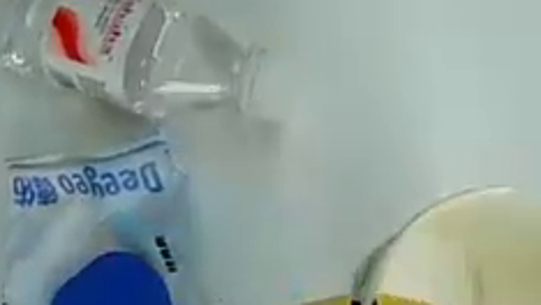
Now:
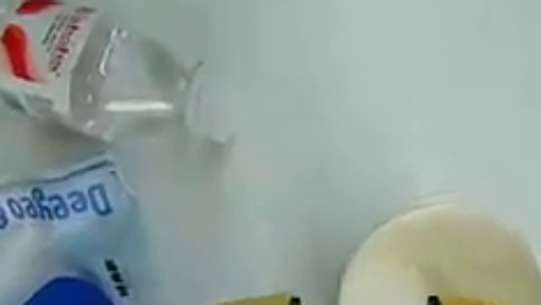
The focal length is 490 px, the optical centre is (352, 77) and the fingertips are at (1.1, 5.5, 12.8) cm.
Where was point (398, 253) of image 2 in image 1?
[447, 237]
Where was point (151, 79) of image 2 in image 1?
[205, 60]
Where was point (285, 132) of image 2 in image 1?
[339, 114]
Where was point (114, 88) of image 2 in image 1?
[167, 70]
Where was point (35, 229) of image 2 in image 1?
[86, 205]
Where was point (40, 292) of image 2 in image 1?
[90, 265]
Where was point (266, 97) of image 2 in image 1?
[320, 78]
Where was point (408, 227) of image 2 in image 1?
[457, 212]
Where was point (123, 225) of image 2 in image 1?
[174, 202]
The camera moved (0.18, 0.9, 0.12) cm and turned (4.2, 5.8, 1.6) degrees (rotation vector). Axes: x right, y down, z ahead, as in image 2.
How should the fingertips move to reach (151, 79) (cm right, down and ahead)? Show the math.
In image 1: (205, 60)
Lens distortion: noticeable, but triangulation still works here
Without the rotation = (205, 60) rotated by (-4.2, -5.8, -1.6) degrees = (149, 101)
Disparity in y = 101 - 79 = 22 px
Pixels from centre = 101 - 77 = 24 px
Depth = (focal length × move down - pixels from centre × move ahead) / disparity = (490 × 0.9 - 24 × 0.12) / 22 = (441 - 2.88) / 22 = 438.12 / 22 = 19.9 cm
Right of the camera ≈ -8.7 cm
Down from the camera ≈ 0.1 cm
Offset = (right, down, depth) - fingertips = (-8.7, 0.1, 19.9) - (1.1, 5.5, 12.8) = (-9.8, -5.4, 7.1) cm
Between the fingers? no
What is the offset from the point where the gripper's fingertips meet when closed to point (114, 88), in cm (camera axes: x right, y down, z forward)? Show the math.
In image 1: (167, 70)
Lens distortion: too large to triangulate
Depth ≈ 18.5 cm
Right of the camera ≈ -9.9 cm
Down from the camera ≈ 0.5 cm
Offset = (right, down, depth) - fingertips = (-9.9, 0.5, 18.5) - (1.1, 5.5, 12.8) = (-11.0, -5.0, 5.7) cm
Between the fingers? no
